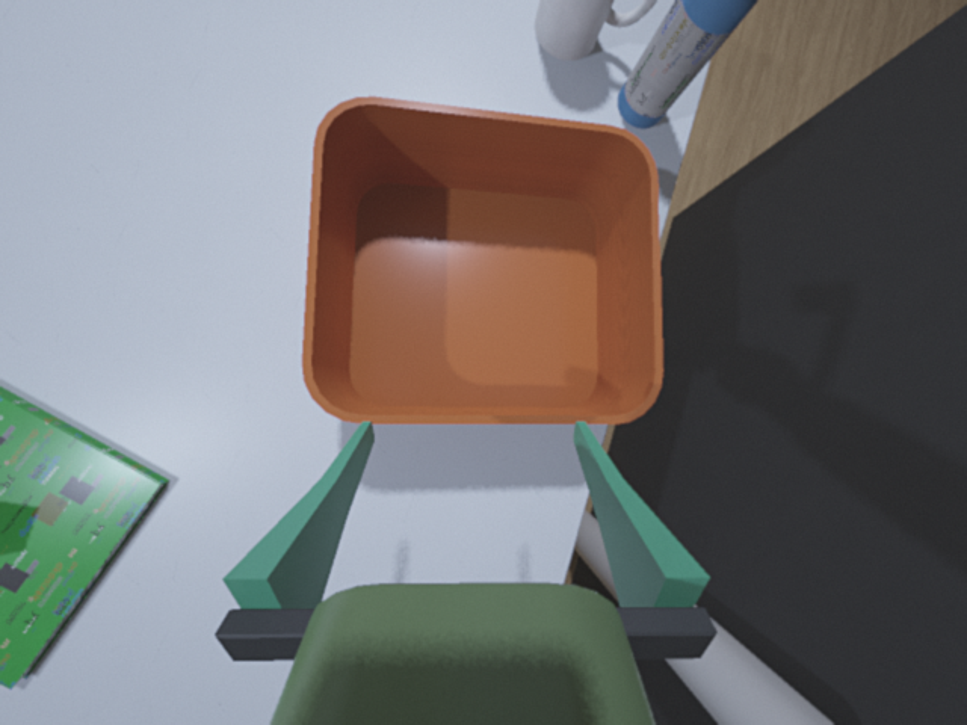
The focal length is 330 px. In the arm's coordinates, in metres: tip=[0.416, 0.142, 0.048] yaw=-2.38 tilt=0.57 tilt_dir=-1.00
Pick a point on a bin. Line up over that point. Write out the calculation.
Bin: pixel (481, 268)
Spot straight below the gripper: (464, 417)
Offset right in the image ≈ 0.021 m
Offset up in the image ≈ 0.131 m
Image right, in the arm's axes = (cos(yaw), sin(yaw)) = (cos(-2.38), sin(-2.38)) = (-0.724, -0.690)
Image up, in the arm's axes = (-sin(yaw), cos(yaw)) = (0.690, -0.724)
Move = offset right × image right + offset up × image up = 0.021 × (-0.724, -0.690) + 0.131 × (0.690, -0.724) = (0.075, -0.109) m
Goal = tip + move = (0.416, 0.142) + (0.075, -0.109) = (0.491, 0.033) m
Distance to move = √(0.075² + (-0.109)²) = 0.132 m
Lined up before the move (within 0.02 m)? 0.132 ≥ 0.02, so no
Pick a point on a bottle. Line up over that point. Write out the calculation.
Bottle: pixel (677, 56)
Spot straight below the gripper: (464, 417)
Offset right in the image ≈ 0.176 m
Offset up in the image ≈ 0.292 m
Image right, in the arm's axes = (cos(yaw), sin(yaw)) = (cos(-2.38), sin(-2.38)) = (-0.724, -0.690)
Image up, in the arm's axes = (-sin(yaw), cos(yaw)) = (0.690, -0.724)
Move = offset right × image right + offset up × image up = 0.176 × (-0.724, -0.690) + 0.292 × (0.690, -0.724) = (0.074, -0.333) m
Goal = tip + move = (0.416, 0.142) + (0.074, -0.333) = (0.490, -0.191) m
Distance to move = √(0.074² + (-0.333)²) = 0.341 m
Lined up before the move (within 0.02 m)? 0.341 ≥ 0.02, so no
